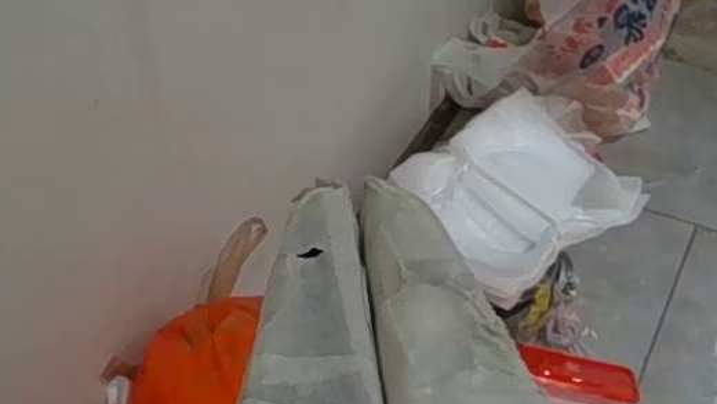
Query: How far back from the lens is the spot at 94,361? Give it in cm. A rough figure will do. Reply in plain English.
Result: The estimated depth of the spot at 94,361 from the camera is 67 cm.
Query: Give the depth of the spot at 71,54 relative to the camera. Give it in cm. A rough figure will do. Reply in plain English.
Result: The distance between the lens and the spot at 71,54 is 54 cm.
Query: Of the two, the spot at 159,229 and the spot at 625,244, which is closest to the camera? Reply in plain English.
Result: From the camera's viewpoint, the closer of the spot at 159,229 and the spot at 625,244 is the spot at 159,229.
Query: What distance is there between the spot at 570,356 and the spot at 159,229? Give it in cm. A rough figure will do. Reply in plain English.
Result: In the real scene, the spot at 570,356 and the spot at 159,229 are separated by 49 cm, point to point.
